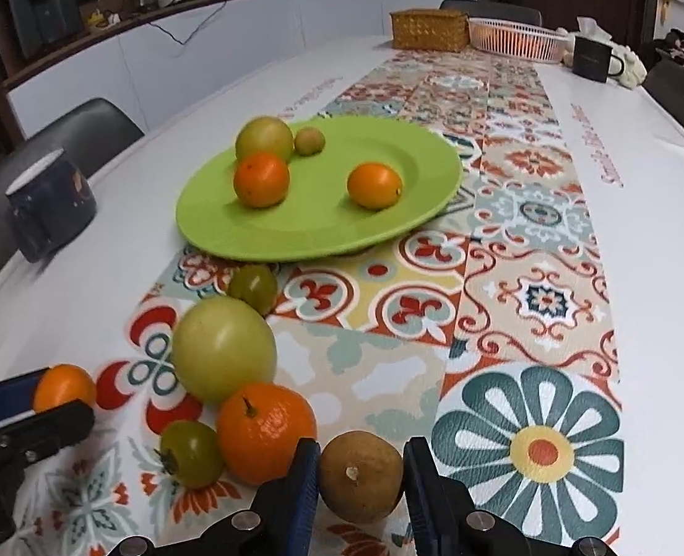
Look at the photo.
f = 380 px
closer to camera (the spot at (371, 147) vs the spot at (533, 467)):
spot at (533, 467)
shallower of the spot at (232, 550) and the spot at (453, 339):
spot at (232, 550)
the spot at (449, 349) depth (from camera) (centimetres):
17.5
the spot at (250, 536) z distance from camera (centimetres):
6.5
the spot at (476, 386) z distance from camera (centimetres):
15.8
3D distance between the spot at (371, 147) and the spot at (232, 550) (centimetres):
31.9
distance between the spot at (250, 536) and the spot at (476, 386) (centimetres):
12.3
